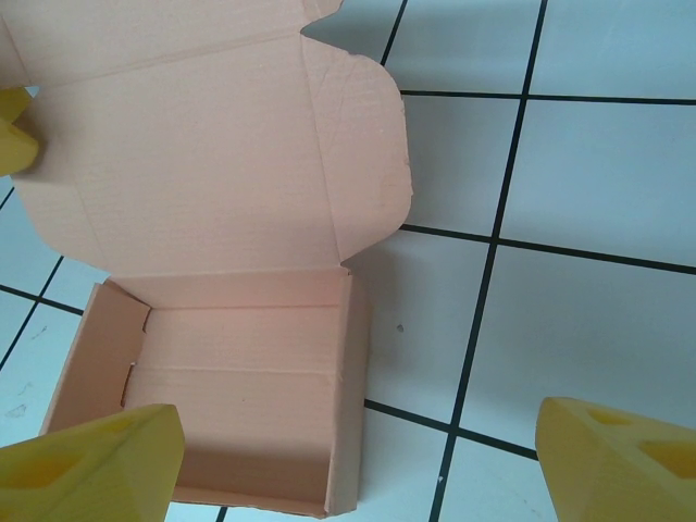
Depth to point (396, 40), please. [cm] Number only. -> 31.2
Depth to point (245, 87), please. [cm] Number only. -> 18.0
Depth to point (131, 274), please. [cm] Number only. -> 24.0
Depth to the lid at (186, 163), please. [cm] Number only. -> 20.1
Depth to point (291, 81), please. [cm] Number only. -> 17.4
